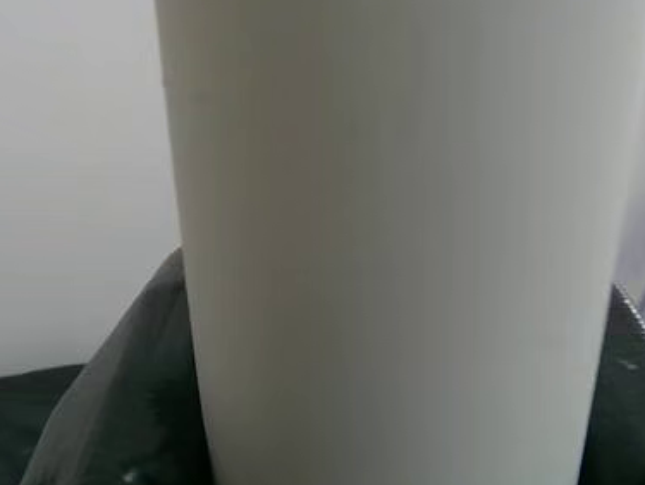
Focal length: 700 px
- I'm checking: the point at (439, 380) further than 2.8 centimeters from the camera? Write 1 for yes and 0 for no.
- 1
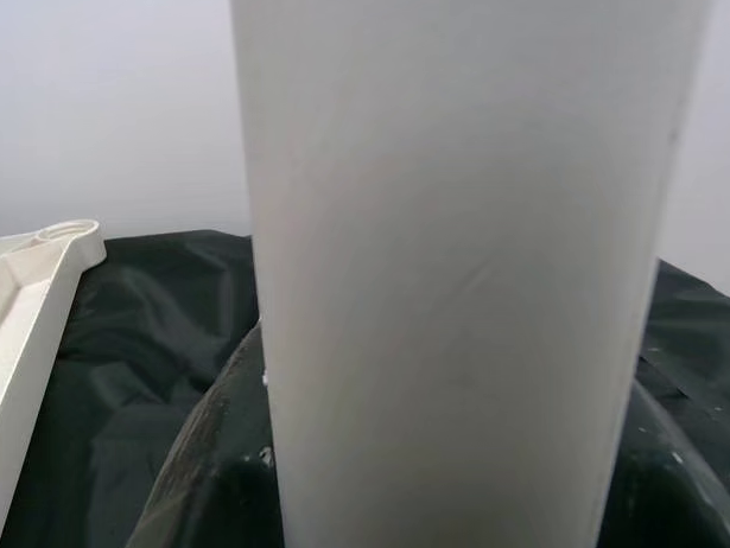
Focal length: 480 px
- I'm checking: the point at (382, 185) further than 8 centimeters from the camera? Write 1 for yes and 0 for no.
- 0
